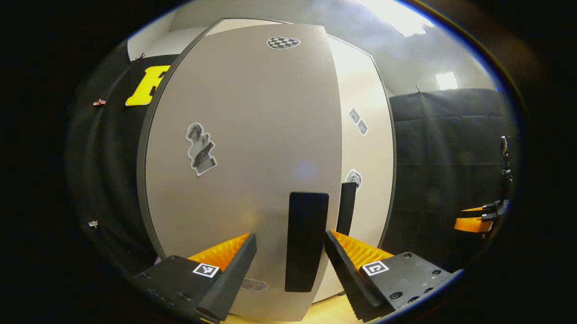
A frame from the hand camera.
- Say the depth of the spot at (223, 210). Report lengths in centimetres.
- About 13.6 cm from the camera.
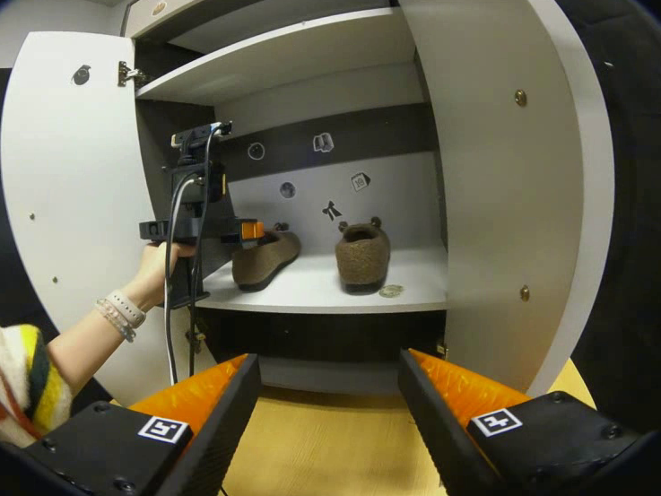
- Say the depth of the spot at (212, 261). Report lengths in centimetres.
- About 60.8 cm from the camera.
